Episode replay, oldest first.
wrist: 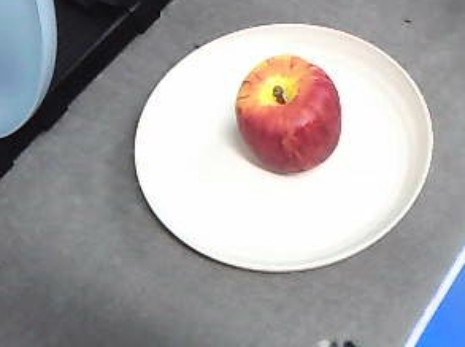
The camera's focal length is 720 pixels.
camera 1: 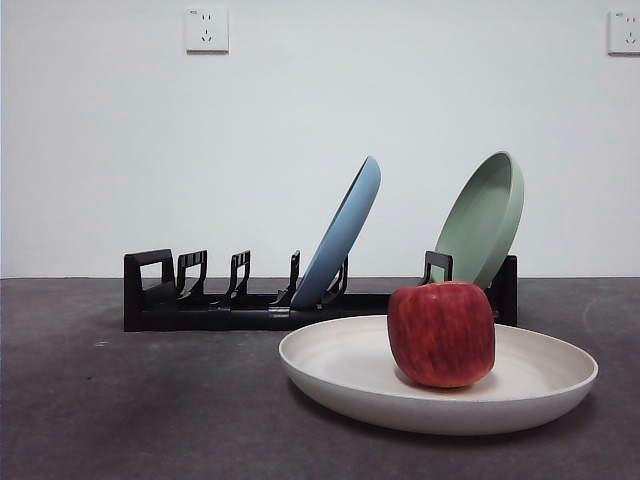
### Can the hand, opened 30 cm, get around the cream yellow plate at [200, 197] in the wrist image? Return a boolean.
true

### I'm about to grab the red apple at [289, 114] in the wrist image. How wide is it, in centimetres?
6.9 cm

